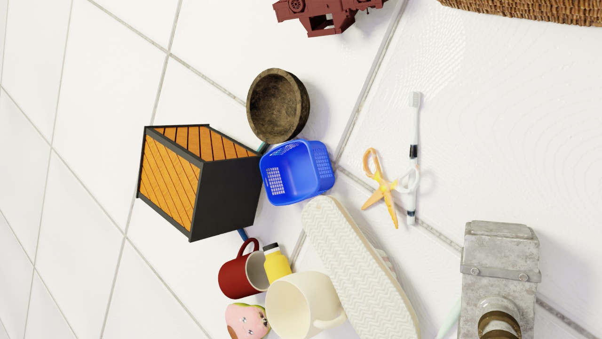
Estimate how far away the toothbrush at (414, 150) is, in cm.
59.6
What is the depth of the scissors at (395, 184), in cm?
61.8
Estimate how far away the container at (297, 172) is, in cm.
70.1
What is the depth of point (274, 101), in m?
0.684
